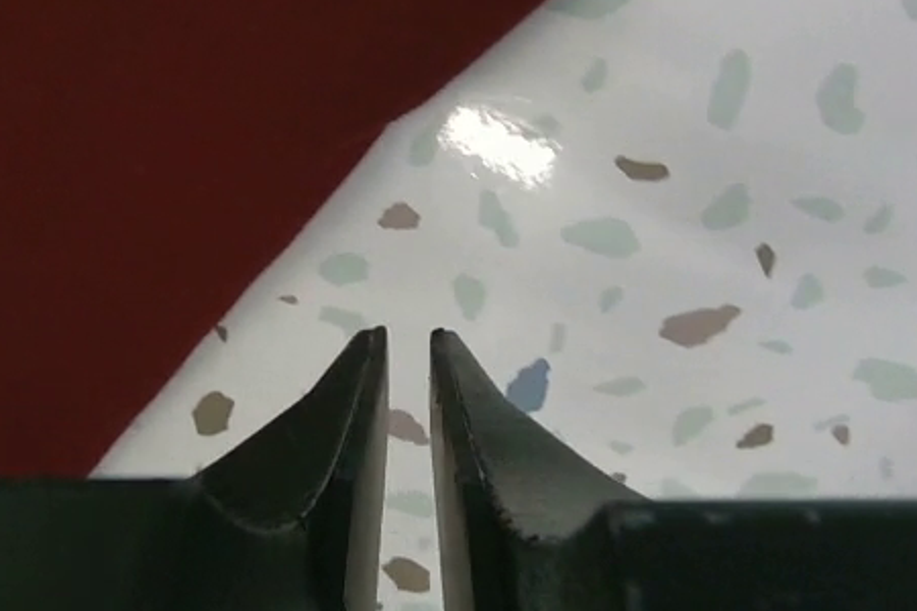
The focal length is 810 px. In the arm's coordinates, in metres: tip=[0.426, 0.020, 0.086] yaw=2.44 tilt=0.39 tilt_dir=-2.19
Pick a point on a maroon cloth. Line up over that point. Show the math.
Maroon cloth: at (92, 9)
Where the gripper would land: (418, 187)
Offset right in the picture: about -0.076 m
Offset up in the picture: about 0.048 m
Picture right, in the arm's axes = (cos(yaw), sin(yaw)) = (cos(2.44), sin(2.44)) = (-0.764, 0.645)
Picture up, in the arm's axes = (-sin(yaw), cos(yaw)) = (-0.645, -0.764)
Move = offset right * picture right + offset up * picture up = -0.076 * (-0.764, 0.645) + 0.048 * (-0.645, -0.764) = (0.027, -0.086) m
Goal = tip + move = (0.426, 0.020) + (0.027, -0.086) = (0.453, -0.066) m
Distance to move = sqrt(0.027^2 + (-0.086)^2) = 0.090 m
Already lined up (within 0.02 m)? 0.090 >= 0.02, so no
